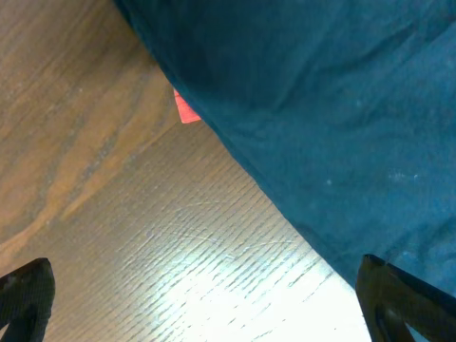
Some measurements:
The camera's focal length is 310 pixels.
- How far ahead, along the approach direction, is the navy garment seen at 348,90 from the gripper fingers, in m? Answer in JSON.
- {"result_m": 0.134}
- Should the end effector go left or right so it's aligned with the navy garment seen at 348,90? Answer in JSON.
- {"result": "right"}
- Which direction along the image's vertical axis must the gripper shift to point at the navy garment seen at 348,90? Answer in JSON.
- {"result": "up"}
